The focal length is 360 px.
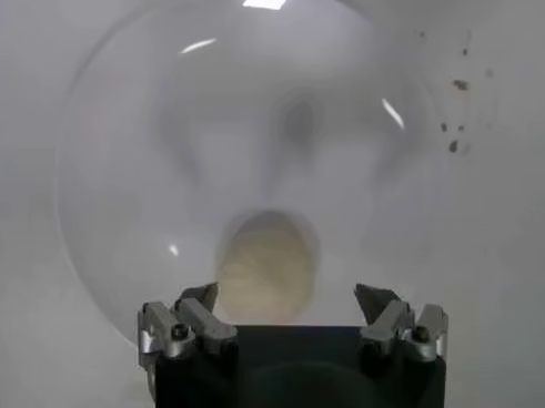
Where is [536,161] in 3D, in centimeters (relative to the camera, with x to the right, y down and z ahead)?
(24.7, -4.0, 33.8)

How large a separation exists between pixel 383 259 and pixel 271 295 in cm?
10.5

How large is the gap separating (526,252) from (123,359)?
0.379 meters

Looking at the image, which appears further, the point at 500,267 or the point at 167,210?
the point at 500,267

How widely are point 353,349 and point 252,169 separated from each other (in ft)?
0.616

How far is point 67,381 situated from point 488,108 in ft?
1.437

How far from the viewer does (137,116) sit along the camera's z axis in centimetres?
29.0

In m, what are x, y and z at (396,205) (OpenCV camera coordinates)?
(0.110, 0.001, 0.321)

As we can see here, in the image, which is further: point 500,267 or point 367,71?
point 500,267

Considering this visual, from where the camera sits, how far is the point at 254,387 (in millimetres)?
125

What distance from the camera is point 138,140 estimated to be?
0.292 m

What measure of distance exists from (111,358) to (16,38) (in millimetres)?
268

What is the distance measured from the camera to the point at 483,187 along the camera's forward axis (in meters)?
0.333

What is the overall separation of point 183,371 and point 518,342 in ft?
1.164

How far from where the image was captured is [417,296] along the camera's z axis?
1.087 ft

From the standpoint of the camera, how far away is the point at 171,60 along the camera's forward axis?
28.5cm

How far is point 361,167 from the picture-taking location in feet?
1.033

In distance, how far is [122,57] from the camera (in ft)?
0.931

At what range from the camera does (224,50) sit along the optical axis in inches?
11.42

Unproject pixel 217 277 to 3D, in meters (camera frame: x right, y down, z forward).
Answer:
(-0.047, 0.062, 0.307)

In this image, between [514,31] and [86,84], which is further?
[514,31]
